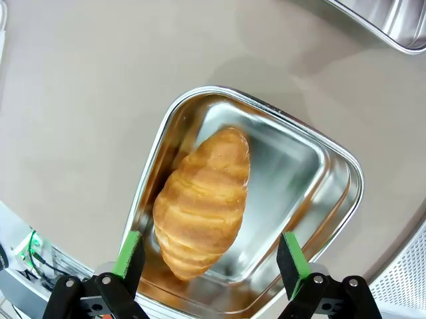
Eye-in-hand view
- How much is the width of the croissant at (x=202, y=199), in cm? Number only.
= 6.3
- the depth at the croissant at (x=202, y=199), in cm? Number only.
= 16.3
